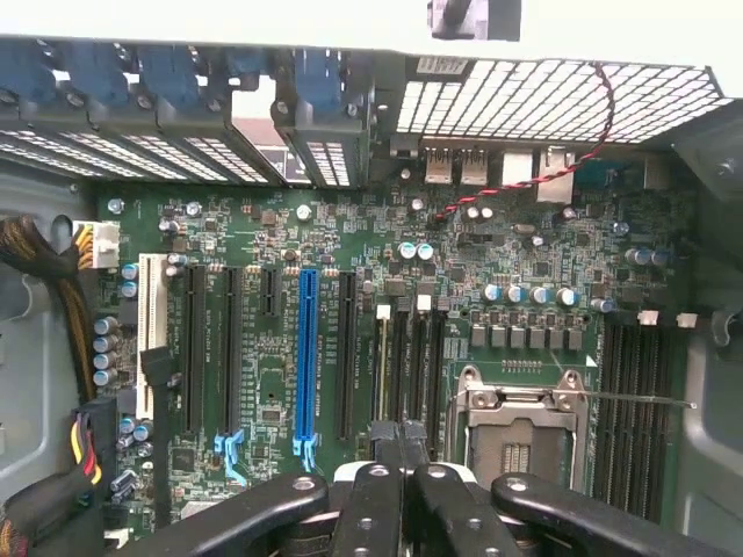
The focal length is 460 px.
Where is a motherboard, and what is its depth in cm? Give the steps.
Position in the image: (318, 313)
Endpoints: (100, 357), (665, 339)
Size in pixels = sqrt((665 - 100)^2 + (357 - 339)^2) = 565 px
True size: about 30.3 cm
Depth = focal length * true size / size in pixels = 460 * 30.3 / 565 = 24.7 cm
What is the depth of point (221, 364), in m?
0.25
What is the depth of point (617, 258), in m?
0.25
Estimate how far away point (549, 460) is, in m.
0.25
